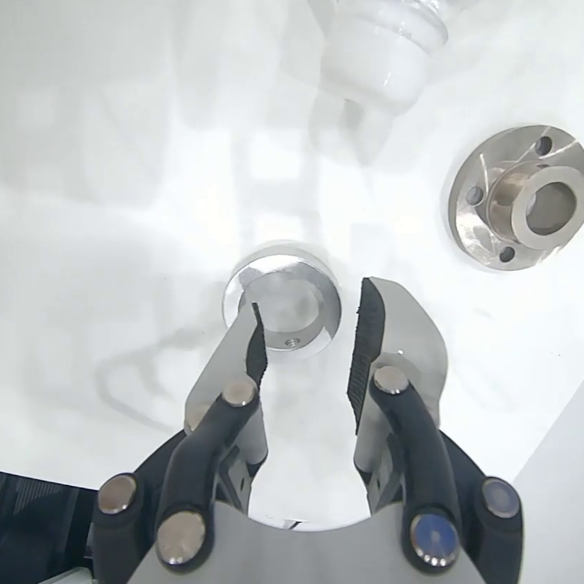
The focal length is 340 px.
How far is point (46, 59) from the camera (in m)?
0.117
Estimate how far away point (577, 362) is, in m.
0.177
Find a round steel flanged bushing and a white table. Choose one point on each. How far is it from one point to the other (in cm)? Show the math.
Round steel flanged bushing: at (488, 214), depth: about 13.6 cm
White table: at (56, 128), depth: about 12.7 cm
Difference in the image plane: about 17.2 cm
Depth difference = 13.6 - 12.7 = 0.9 cm
Distance = sqrt(difference in the image plane^2 + depth difference^2) = sqrt(17.2^2 + 0.9^2) = 17.2 cm
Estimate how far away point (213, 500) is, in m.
0.063
